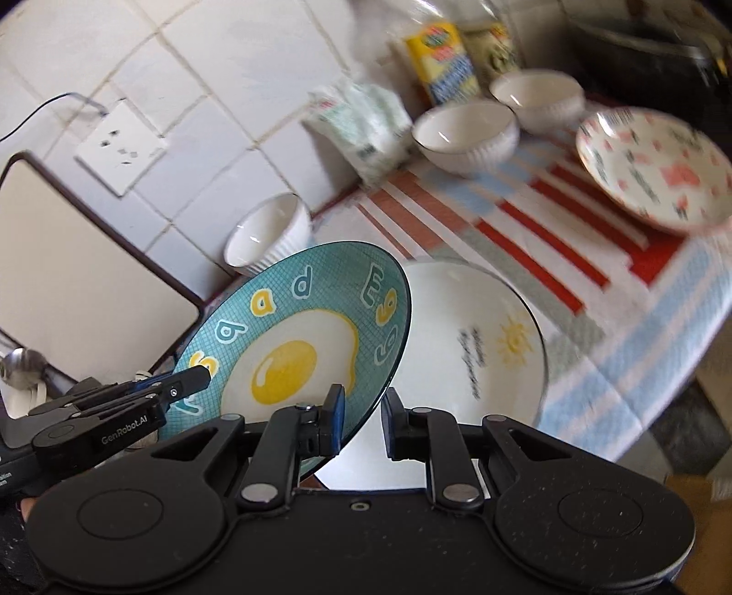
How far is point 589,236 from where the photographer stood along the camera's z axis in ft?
0.824

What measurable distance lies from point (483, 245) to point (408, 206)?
114mm

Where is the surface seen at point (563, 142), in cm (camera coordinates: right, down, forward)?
(24.8, -21.5, 31.8)

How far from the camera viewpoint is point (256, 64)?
0.300 meters

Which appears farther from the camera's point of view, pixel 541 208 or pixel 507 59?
pixel 507 59

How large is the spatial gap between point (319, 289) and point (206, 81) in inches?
11.82

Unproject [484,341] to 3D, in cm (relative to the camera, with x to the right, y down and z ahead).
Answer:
(9.6, 1.8, 24.9)

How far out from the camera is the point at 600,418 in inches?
7.31

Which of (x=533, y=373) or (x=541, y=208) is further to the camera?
(x=541, y=208)

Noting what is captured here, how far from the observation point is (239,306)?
241 mm

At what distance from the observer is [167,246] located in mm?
404

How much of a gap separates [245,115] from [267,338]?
0.950 ft

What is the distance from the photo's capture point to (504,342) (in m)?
0.232

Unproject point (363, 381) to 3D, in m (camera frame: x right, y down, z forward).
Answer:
(0.002, 0.029, 0.159)

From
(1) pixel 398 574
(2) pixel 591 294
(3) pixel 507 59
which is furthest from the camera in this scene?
(3) pixel 507 59

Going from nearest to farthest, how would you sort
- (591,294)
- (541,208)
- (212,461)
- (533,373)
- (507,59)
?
1. (212,461)
2. (533,373)
3. (591,294)
4. (541,208)
5. (507,59)

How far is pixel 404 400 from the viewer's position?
0.261 meters

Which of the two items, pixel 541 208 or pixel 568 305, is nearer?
pixel 568 305

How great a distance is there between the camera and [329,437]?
9.7 cm

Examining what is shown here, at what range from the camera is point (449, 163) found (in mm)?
322

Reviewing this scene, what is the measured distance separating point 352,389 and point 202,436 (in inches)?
3.54

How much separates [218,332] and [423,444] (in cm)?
19.3

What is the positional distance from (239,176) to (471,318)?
0.331m
